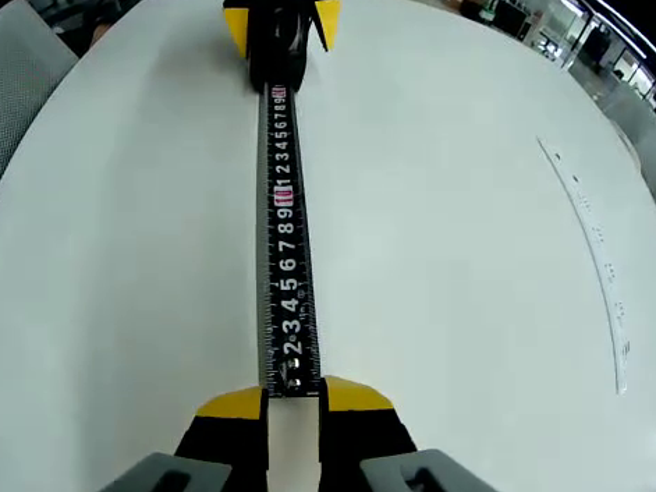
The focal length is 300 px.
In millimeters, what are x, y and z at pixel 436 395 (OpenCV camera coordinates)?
(62, 82, 141)

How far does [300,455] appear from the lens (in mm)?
117

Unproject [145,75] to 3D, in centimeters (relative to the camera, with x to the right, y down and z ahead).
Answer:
(-17.8, -17.3, 21.8)

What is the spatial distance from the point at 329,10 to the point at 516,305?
261mm

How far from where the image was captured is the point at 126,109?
19.4cm

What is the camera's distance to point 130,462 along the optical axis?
0.316ft

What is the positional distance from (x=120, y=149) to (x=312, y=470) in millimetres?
246

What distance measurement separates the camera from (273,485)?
108mm

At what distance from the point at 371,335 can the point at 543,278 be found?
15.6 centimetres

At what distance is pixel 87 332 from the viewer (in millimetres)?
120

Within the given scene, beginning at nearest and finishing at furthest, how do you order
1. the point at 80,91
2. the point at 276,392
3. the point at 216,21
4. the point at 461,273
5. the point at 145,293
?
the point at 276,392 < the point at 145,293 < the point at 461,273 < the point at 80,91 < the point at 216,21

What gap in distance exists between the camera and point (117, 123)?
0.186 metres

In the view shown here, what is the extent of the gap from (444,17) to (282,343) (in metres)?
0.649

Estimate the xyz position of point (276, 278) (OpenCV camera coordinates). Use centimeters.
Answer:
(-2.4, 1.5, 13.4)

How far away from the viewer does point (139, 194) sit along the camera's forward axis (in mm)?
162

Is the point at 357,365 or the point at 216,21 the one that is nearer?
the point at 357,365

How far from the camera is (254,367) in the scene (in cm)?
13.4

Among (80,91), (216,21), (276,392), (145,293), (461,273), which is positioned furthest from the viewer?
(216,21)

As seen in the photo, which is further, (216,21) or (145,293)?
(216,21)

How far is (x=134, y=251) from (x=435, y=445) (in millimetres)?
205

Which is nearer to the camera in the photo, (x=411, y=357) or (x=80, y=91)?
(x=411, y=357)

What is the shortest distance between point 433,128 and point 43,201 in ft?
1.080

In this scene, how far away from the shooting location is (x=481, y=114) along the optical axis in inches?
10.40
